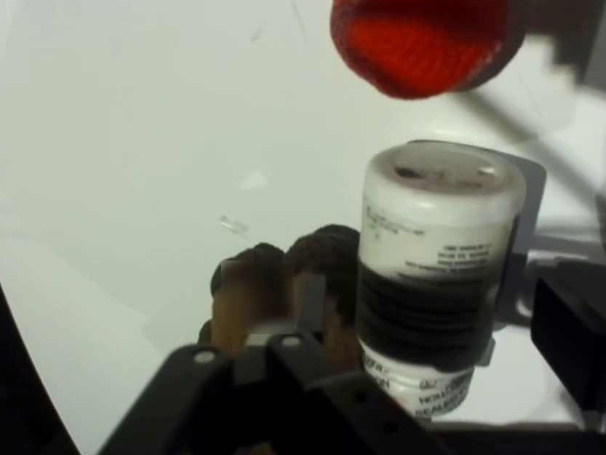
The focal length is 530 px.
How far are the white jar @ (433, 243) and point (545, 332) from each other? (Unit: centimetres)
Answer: Approximately 4.8 cm.
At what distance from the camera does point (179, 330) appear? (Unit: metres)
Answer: Approximately 0.285 m.
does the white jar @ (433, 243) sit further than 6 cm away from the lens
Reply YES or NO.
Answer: YES.
